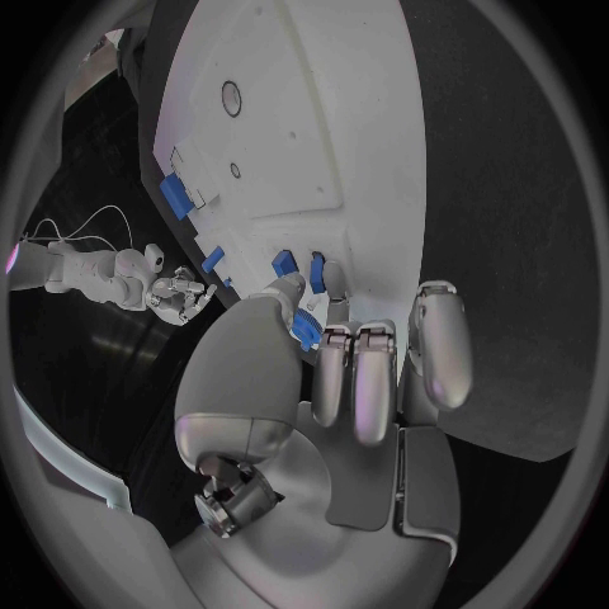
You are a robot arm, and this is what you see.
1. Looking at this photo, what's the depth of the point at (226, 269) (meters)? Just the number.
0.305
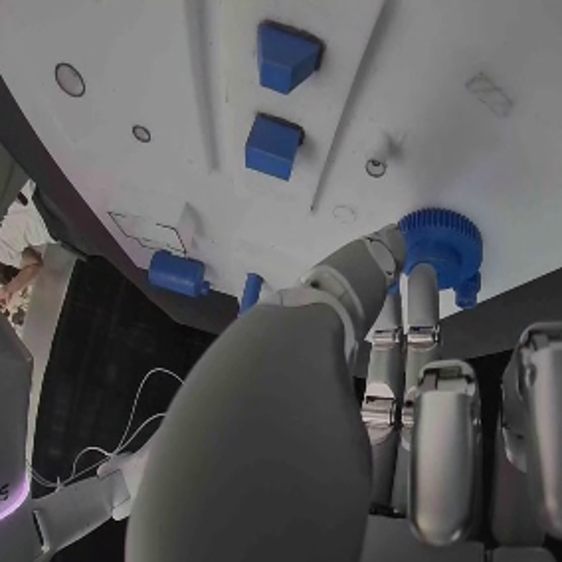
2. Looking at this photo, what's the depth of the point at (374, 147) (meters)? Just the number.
0.111
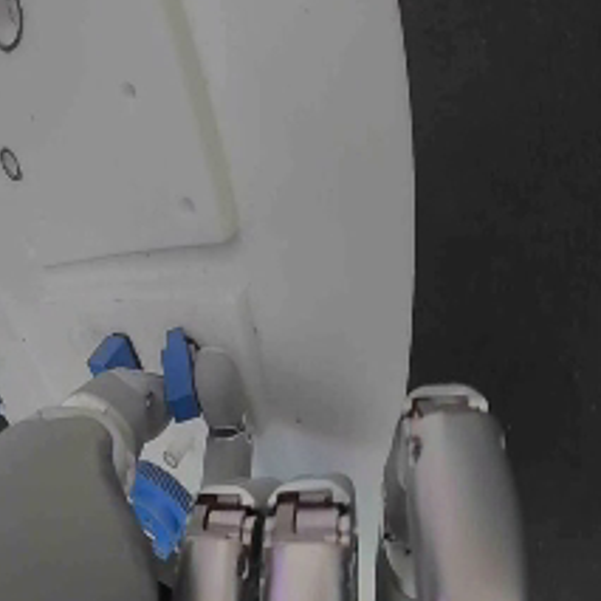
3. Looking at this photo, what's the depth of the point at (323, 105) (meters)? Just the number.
0.095
